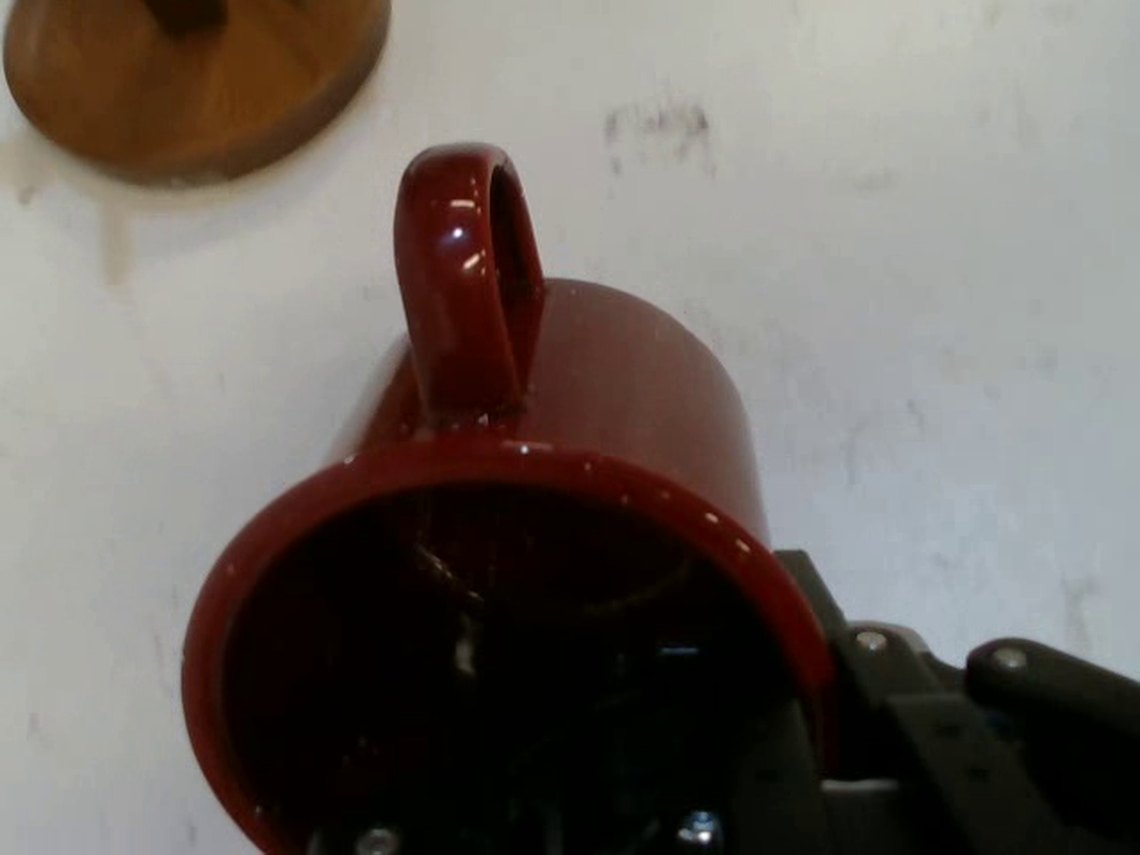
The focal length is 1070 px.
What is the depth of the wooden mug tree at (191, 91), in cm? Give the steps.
Real size: about 12.8 cm
Endpoints: (13, 91), (355, 91)
Apparent size = 355 - 13 = 342 px
Depth = focal length * real size / apparent size = 1070 * 12.8 / 342 = 40.0 cm
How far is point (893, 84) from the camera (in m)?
0.348
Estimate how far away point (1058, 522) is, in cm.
28.8
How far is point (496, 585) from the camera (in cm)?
20.2
